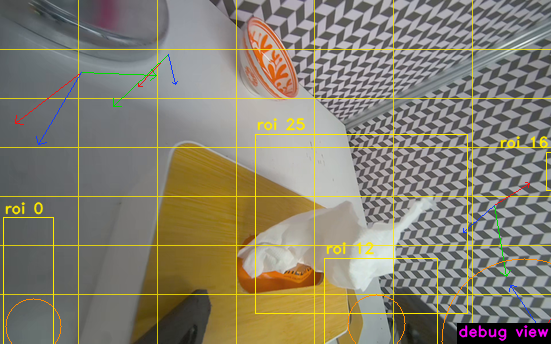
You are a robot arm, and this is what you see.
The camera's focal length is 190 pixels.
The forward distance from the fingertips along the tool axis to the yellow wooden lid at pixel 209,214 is 31 mm.
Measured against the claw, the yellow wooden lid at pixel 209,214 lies left.
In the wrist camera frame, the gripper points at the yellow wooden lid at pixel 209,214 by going up.
